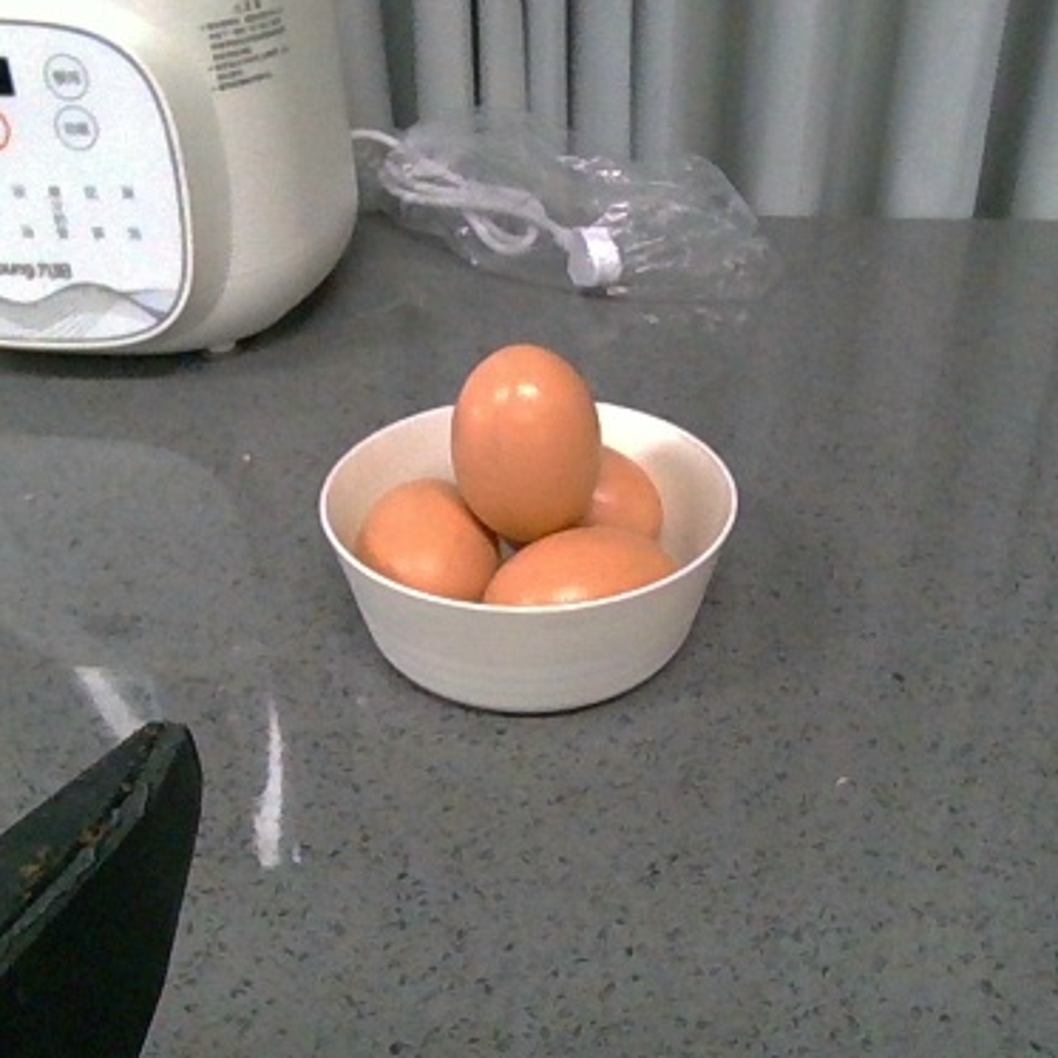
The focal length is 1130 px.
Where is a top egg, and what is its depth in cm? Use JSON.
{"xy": [526, 415], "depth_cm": 30.2}
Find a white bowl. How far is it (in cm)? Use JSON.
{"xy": [526, 659], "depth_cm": 28.8}
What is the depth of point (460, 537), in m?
0.318
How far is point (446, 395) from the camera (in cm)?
48.9
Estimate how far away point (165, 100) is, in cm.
43.2
